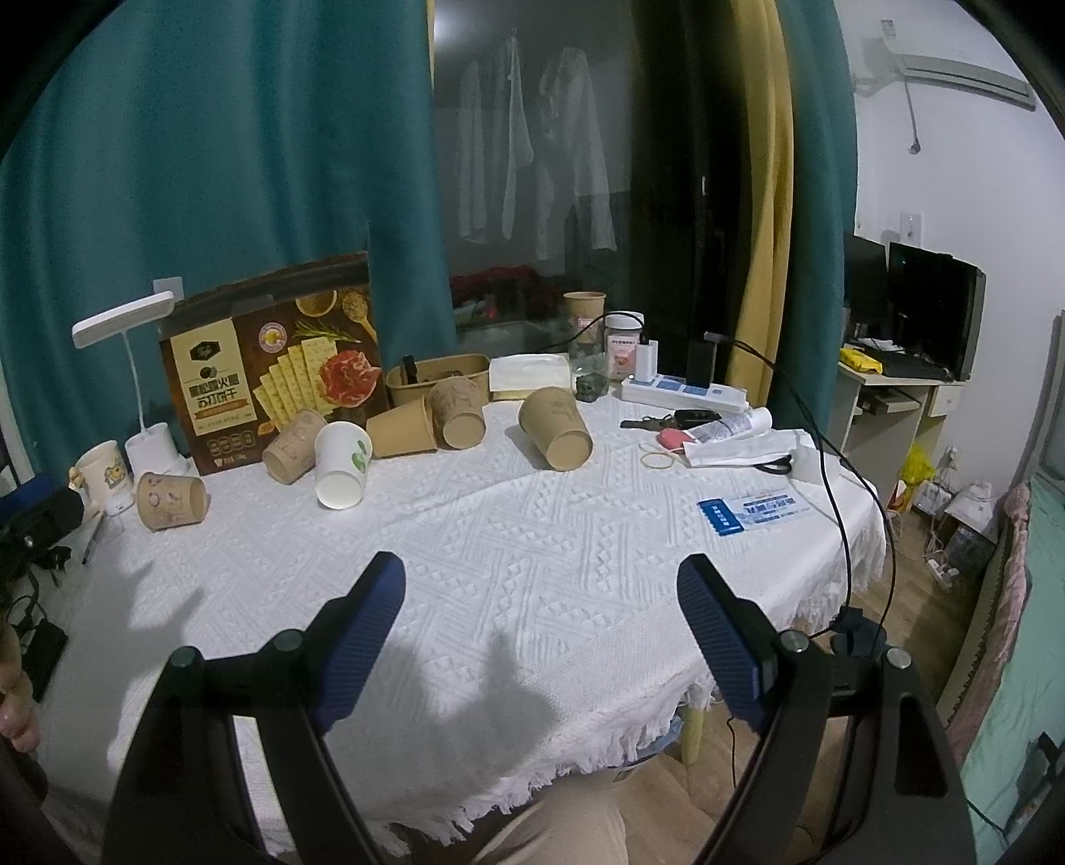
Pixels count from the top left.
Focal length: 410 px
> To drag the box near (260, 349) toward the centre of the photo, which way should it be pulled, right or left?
Right
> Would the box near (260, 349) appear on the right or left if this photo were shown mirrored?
Right
